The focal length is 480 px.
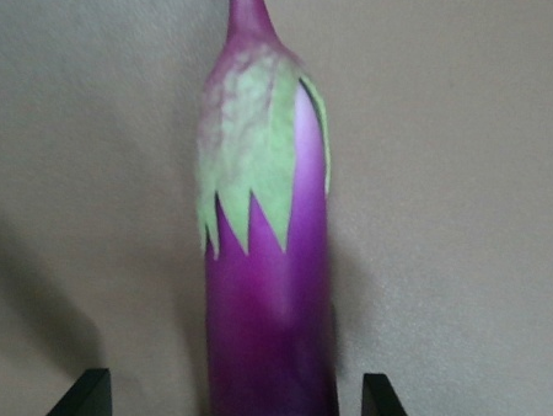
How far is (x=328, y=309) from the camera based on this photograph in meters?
0.13

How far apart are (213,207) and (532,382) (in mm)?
131

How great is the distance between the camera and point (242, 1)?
4.95 inches

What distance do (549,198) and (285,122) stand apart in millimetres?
102

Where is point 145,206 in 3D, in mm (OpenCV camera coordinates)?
(-41, -1, 147)

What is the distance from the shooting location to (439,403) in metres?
0.16

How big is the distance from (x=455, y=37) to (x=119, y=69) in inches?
4.07

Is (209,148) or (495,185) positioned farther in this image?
(495,185)

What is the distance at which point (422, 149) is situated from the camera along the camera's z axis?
15.3 cm

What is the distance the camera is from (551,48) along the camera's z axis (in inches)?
6.05

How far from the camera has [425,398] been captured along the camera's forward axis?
16.2 centimetres

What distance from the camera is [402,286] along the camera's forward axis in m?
0.16

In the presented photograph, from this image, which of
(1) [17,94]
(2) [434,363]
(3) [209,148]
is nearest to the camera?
(3) [209,148]

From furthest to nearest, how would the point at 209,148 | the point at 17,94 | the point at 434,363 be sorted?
the point at 434,363, the point at 17,94, the point at 209,148

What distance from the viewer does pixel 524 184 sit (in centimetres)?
15.7

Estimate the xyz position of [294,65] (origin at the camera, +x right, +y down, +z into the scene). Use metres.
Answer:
(0.004, -0.034, 0.116)

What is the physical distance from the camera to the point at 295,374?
0.12 m

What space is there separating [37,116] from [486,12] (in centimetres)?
14.1

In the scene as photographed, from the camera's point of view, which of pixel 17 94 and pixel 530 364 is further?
pixel 530 364

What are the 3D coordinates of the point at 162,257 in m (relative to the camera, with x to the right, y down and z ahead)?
(-0.036, 0.016, 0.149)

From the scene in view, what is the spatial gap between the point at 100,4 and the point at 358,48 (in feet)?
0.26

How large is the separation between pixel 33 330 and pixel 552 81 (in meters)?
0.18
